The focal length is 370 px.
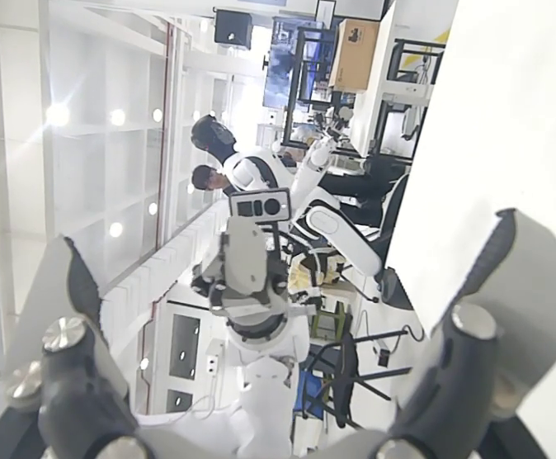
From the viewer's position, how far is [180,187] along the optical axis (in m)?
5.81

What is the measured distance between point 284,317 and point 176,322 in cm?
545.9

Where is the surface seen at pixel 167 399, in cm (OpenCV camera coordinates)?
(-162.0, 249.8, 562.5)

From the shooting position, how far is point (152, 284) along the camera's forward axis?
5282mm

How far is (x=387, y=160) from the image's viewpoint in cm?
225.4

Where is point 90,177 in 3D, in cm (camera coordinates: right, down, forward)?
(-221.1, -62.4, 440.8)

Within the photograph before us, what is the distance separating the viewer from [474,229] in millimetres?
366

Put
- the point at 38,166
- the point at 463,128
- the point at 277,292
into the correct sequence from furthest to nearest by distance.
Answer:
1. the point at 38,166
2. the point at 463,128
3. the point at 277,292

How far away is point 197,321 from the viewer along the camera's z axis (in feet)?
17.90

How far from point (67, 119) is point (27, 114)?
1.528ft

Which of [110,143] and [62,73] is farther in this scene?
[110,143]

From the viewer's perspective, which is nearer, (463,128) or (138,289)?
(463,128)

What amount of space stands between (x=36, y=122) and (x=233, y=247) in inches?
160.73

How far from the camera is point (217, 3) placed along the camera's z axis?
154.01 inches

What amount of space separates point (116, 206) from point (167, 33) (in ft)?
7.94

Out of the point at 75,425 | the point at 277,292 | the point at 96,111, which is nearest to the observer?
the point at 75,425

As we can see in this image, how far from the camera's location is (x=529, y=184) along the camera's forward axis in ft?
0.92

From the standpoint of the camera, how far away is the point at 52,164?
3.73m

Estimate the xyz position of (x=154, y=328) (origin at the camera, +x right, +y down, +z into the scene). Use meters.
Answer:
(-1.786, 1.423, 5.520)

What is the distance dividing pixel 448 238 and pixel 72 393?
1.429 ft

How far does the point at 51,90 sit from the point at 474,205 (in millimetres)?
4410

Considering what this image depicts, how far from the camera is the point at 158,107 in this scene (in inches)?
204.32

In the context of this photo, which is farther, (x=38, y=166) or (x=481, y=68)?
(x=38, y=166)
